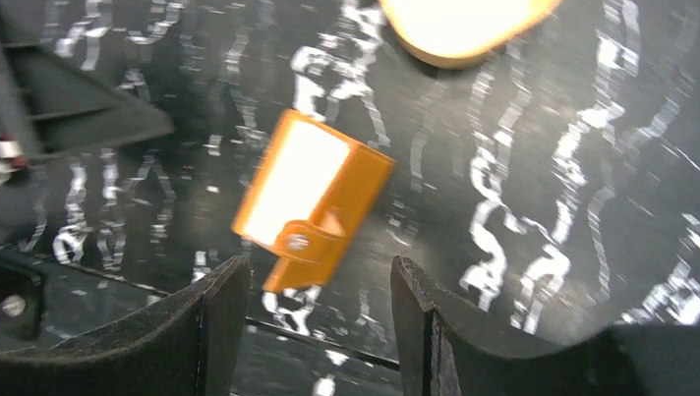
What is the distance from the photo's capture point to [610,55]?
27.3 cm

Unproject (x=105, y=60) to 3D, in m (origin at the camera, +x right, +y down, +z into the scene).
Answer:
(-0.201, -0.113, 0.349)

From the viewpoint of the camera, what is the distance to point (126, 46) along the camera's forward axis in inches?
13.53

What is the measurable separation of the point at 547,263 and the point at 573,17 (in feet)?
0.52

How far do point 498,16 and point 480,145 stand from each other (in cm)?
8.3

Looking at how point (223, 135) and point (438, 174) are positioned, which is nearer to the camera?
point (438, 174)

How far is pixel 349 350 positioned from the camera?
326 mm

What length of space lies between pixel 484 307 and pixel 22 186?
410 mm

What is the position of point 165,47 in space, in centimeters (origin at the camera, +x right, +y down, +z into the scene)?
(-14.6, -11.9, 33.6)

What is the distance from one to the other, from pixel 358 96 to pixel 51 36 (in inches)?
10.70

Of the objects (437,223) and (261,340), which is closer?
(437,223)

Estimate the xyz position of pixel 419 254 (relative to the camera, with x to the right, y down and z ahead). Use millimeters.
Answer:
(50, 41, 307)

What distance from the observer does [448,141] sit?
0.30 m

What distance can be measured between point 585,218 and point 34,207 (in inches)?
17.74

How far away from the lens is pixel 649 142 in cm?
27.2

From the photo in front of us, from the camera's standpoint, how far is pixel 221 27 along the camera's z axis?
32.5 centimetres

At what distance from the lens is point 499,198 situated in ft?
0.96

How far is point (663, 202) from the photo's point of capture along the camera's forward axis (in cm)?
27.3

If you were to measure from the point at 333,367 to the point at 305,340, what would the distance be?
0.03 metres

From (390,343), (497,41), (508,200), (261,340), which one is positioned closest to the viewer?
(497,41)

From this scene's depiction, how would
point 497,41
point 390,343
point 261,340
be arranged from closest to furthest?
point 497,41 → point 390,343 → point 261,340

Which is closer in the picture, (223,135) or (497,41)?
(497,41)

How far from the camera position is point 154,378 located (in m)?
0.07
